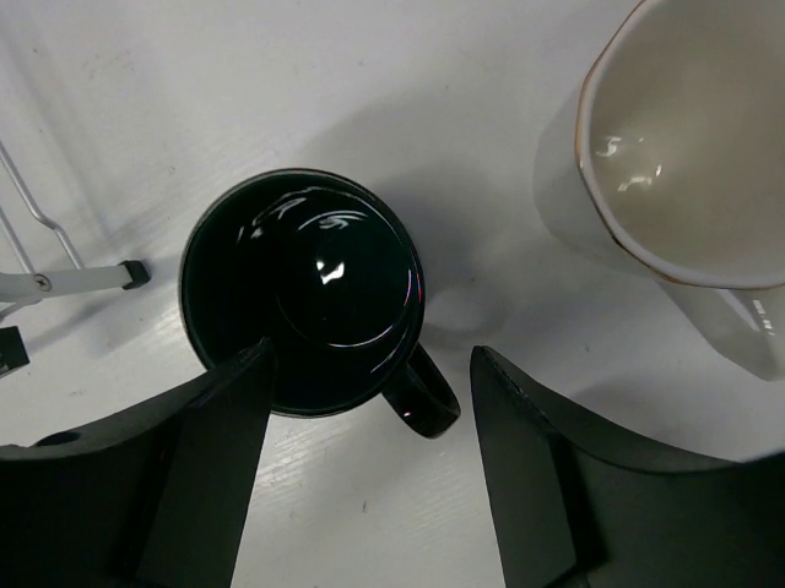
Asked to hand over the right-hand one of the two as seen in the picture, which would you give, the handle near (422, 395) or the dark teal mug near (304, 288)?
The handle
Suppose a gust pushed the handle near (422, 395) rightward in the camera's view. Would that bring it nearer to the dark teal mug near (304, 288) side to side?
No
